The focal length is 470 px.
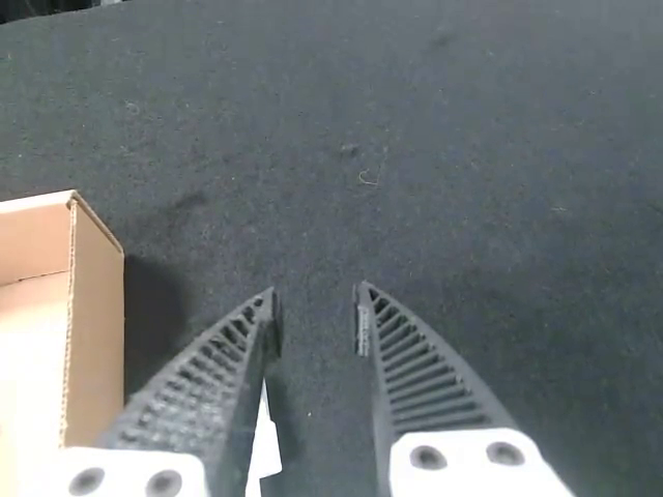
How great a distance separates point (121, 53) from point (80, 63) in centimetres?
2.7

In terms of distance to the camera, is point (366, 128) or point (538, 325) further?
point (366, 128)

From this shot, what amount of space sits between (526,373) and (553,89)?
0.168 meters

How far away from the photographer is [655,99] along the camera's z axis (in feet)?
0.853

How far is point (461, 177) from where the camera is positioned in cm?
24.2

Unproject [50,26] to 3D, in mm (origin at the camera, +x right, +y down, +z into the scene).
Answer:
(-192, -151, 327)

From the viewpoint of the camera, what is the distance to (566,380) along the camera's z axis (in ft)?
0.619

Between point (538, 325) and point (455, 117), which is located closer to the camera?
point (538, 325)

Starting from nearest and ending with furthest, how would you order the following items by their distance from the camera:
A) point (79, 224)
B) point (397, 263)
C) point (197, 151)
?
point (79, 224), point (397, 263), point (197, 151)

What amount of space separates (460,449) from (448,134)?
8.02 inches

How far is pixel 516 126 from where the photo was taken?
256mm

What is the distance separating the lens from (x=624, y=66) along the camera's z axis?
0.898 feet

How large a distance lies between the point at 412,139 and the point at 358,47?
8.2 centimetres

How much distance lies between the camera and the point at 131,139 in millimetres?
267

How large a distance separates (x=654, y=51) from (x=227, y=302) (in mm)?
287

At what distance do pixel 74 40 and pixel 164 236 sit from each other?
18.1 centimetres

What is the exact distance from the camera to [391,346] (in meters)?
0.112

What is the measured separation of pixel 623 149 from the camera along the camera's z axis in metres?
0.244

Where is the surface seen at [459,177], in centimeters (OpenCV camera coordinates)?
(6.9, -3.4, 24.2)

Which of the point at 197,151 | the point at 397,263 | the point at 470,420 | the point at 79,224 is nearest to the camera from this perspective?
the point at 470,420

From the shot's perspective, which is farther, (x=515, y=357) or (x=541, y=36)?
(x=541, y=36)

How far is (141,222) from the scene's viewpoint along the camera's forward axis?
23.8 centimetres

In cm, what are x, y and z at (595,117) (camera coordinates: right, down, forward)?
(14.7, -6.8, 25.6)
